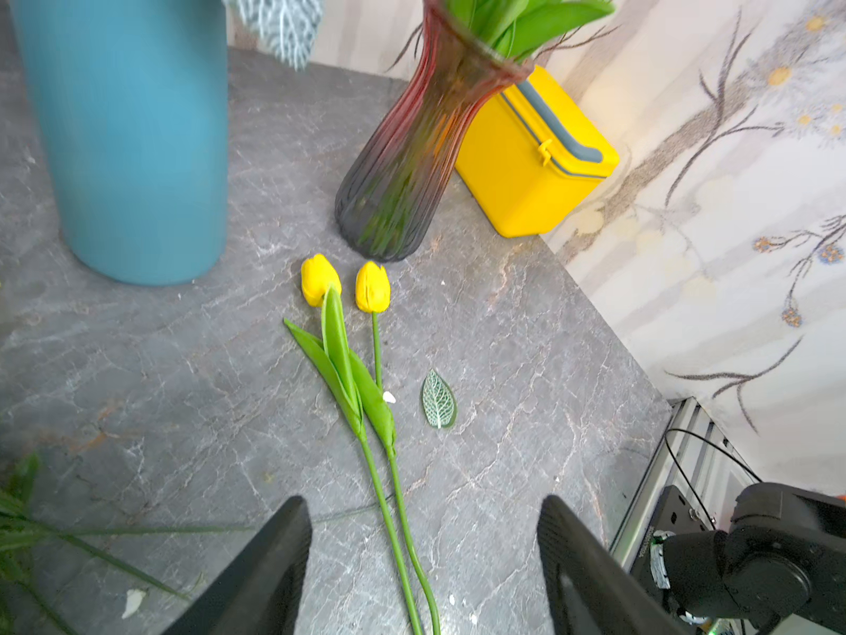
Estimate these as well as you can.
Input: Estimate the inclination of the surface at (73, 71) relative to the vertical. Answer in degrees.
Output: 2
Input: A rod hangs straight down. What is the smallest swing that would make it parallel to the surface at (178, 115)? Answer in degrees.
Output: 7
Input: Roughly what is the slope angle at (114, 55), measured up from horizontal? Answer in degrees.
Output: 88
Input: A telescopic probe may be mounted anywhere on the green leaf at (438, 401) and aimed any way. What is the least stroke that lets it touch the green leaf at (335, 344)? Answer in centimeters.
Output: 7.0
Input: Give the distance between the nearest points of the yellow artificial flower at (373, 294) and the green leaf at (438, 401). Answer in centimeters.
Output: 7.1
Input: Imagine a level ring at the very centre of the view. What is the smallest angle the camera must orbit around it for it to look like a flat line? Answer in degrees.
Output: 45
